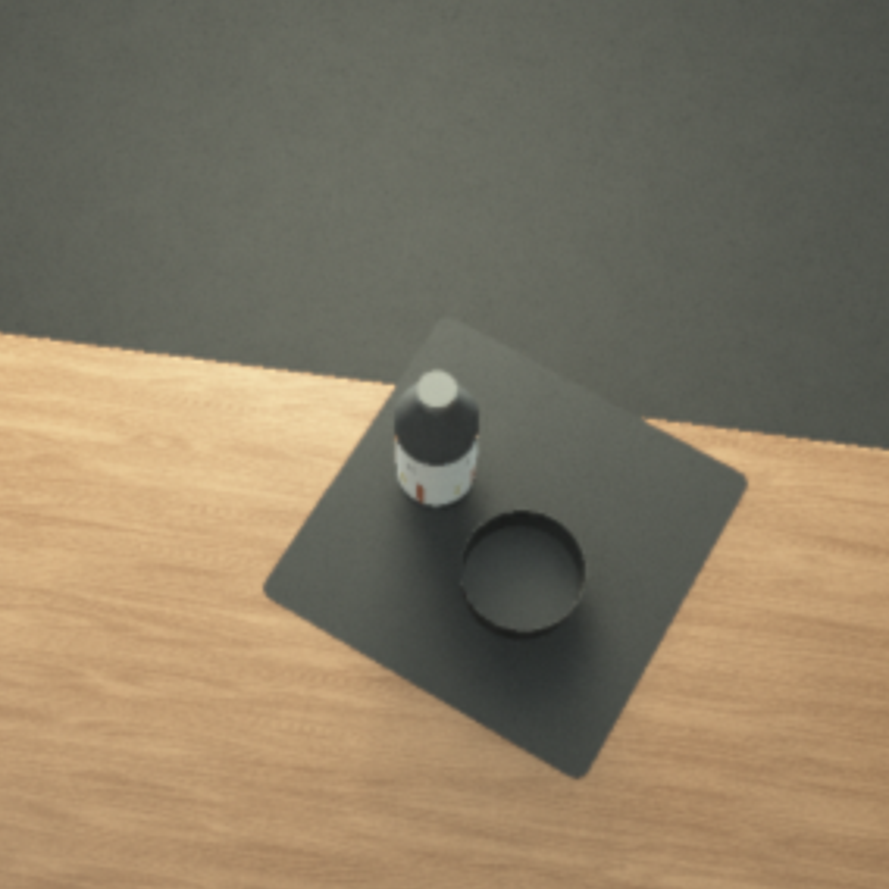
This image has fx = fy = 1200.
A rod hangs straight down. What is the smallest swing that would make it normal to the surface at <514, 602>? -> 0 deg
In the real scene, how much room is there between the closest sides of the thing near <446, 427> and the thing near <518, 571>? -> 3.8 cm
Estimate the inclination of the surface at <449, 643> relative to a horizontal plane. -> 0 deg
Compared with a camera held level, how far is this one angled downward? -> 67 deg
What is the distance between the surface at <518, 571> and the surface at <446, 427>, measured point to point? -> 17.0 cm
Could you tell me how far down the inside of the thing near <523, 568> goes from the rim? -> 3.6 cm
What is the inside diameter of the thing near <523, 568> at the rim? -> 10.5 cm
